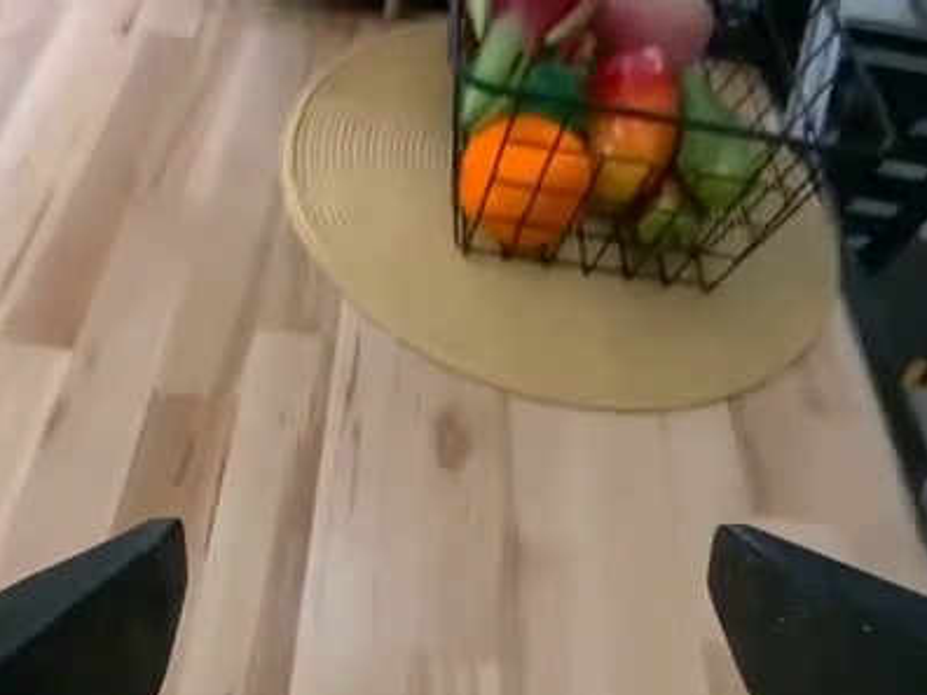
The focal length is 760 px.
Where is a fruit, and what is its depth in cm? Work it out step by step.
Location: (523, 183)
Endpoints: (469, 144), (576, 215)
Apparent span = sqrt((576 - 469)**2 + (215 - 144)**2) = 128 px
Actual span ~ 7.2 cm
Distance = focal length * actual span / apparent span = 760 * 7.2 / 128 = 42.8 cm
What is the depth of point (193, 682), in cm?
30.7
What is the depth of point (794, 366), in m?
0.445
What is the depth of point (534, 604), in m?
0.344
